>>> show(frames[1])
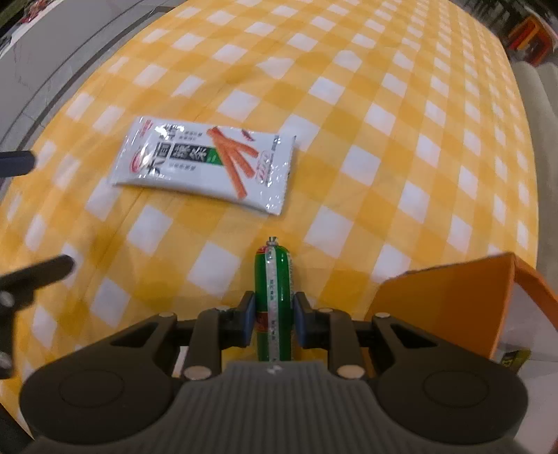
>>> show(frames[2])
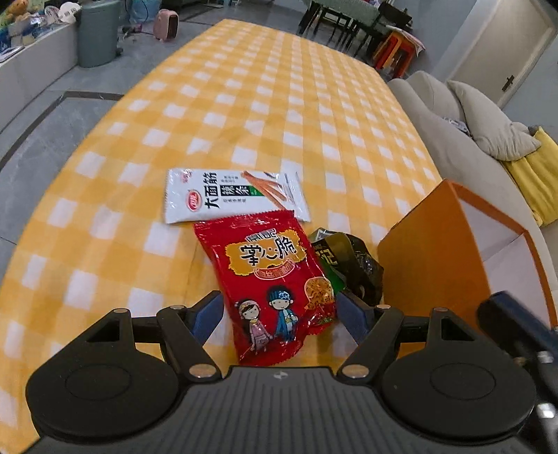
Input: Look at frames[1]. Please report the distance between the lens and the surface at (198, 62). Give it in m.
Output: 0.212
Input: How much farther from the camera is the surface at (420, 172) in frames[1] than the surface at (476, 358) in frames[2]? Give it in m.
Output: 0.152
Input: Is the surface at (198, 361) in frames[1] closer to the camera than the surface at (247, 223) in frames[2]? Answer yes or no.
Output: Yes.
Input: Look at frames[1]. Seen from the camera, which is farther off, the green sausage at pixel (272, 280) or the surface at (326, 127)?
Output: surface at (326, 127)
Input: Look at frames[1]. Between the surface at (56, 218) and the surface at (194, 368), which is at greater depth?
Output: surface at (56, 218)
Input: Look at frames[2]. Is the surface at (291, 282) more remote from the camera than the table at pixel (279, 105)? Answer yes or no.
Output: No.
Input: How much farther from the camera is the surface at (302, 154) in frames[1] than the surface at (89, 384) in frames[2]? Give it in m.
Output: 0.153
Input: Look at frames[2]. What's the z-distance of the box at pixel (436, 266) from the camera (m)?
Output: 0.181
